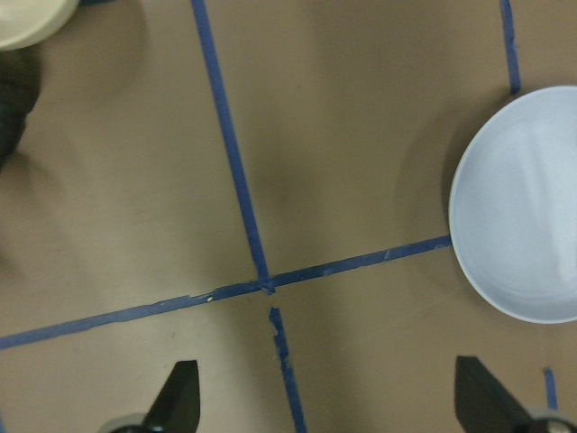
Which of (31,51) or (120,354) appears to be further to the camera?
(120,354)

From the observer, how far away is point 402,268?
400mm

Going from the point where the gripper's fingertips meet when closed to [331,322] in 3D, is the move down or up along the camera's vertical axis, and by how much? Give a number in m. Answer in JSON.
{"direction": "down", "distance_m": 0.045}

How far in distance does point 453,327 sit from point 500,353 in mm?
57

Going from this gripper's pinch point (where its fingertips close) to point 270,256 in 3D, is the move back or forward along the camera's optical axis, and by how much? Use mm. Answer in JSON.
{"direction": "forward", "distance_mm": 234}

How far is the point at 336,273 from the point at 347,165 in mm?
103

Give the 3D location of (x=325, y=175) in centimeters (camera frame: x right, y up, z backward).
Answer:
(3.0, 3.7, -38.7)

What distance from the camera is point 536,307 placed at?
15.86 inches

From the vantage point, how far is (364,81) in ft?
1.229

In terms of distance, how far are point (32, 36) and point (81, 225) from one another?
6.18 inches

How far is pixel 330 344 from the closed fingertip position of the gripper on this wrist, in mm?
258

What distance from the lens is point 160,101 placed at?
1.198 ft

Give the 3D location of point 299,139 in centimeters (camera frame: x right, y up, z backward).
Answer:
(0.7, 7.0, -38.1)

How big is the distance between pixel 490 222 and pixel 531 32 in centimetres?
17.3

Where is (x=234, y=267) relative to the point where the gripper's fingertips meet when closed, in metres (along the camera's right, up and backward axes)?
(-0.066, 0.010, -0.229)

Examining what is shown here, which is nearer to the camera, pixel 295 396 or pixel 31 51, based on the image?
pixel 31 51

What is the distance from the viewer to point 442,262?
0.399m

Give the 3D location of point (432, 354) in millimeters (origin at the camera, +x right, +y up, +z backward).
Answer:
(139, -138, -415)

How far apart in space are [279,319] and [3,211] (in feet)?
0.863

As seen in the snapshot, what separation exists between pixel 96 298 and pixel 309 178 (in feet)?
0.740

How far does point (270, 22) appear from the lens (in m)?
0.362

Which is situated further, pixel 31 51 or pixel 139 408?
pixel 139 408

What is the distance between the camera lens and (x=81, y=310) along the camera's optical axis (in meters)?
0.383

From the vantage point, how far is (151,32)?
0.354m

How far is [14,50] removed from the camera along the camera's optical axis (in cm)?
34.2
